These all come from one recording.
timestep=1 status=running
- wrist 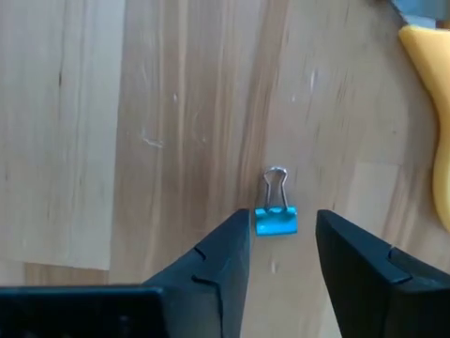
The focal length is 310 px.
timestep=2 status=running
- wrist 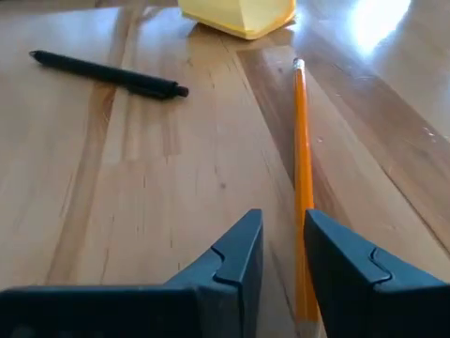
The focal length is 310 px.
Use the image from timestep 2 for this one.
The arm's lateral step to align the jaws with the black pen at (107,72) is 100 mm to the left.
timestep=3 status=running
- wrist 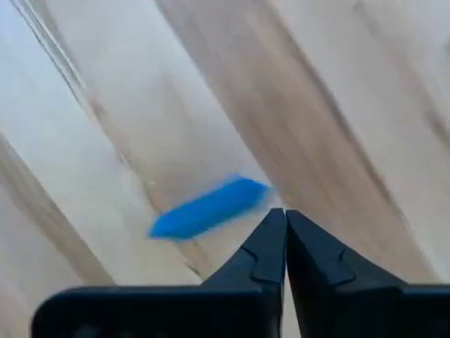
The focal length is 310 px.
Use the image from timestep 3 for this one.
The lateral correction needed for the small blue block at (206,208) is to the left.
